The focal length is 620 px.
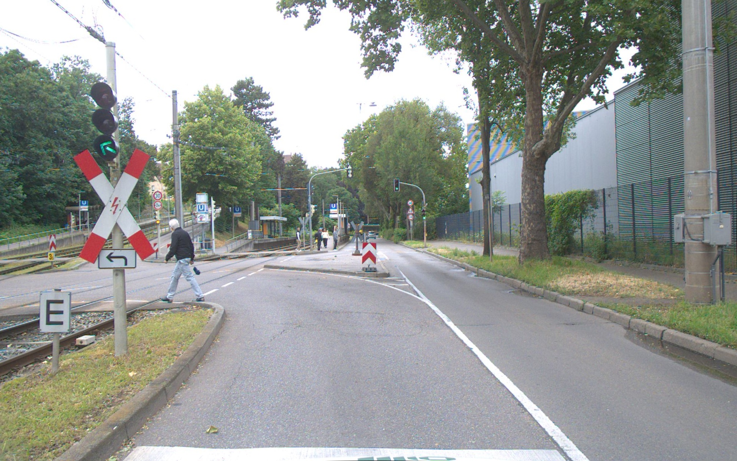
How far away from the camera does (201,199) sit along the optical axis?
51793 millimetres

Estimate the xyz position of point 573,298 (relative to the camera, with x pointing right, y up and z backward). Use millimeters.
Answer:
(4308, -1487, -13431)

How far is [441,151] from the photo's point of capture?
242ft

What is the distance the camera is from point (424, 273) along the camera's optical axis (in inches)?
919

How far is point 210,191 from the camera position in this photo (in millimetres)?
59229

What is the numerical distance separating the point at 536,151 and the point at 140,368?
14793mm

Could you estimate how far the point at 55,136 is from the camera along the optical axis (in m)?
70.3

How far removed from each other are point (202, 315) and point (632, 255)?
51.9 feet

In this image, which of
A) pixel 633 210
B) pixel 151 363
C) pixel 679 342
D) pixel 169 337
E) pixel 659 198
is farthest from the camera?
pixel 633 210

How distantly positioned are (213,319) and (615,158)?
1007 inches

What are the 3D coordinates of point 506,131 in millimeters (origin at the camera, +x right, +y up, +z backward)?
(6262, 4326, -29519)

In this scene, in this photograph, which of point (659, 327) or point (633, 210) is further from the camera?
point (633, 210)

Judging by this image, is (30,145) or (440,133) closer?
(30,145)

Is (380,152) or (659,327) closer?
(659,327)

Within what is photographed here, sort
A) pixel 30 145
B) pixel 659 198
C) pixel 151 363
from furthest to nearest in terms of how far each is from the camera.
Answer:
1. pixel 30 145
2. pixel 659 198
3. pixel 151 363

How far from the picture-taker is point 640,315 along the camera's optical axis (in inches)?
409

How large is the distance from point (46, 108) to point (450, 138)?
1787 inches

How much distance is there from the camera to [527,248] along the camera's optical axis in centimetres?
1922

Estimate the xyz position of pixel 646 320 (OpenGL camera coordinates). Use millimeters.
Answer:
(4417, -1444, -10050)

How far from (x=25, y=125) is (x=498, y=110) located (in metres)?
57.3

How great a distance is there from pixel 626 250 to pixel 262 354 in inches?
728

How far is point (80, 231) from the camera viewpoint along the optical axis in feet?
215

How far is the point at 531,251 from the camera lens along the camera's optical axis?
1909 cm
